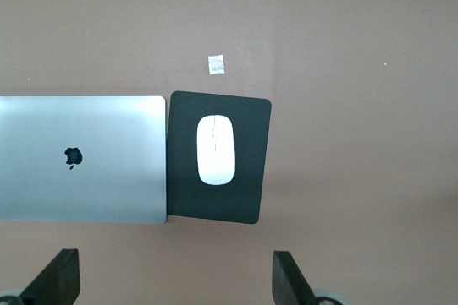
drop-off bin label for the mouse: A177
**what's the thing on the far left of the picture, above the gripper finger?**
It's a closed silver Apple laptop.

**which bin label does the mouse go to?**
The mouse goes to the bin labelled A177.

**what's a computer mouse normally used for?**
It's used to move the pointer and click on things on a computer screen.

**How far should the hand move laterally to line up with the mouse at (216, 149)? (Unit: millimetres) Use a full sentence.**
To be in line with the mouse at (216, 149), the fingertips should slide 40 mm to the right.

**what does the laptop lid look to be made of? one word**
Metal

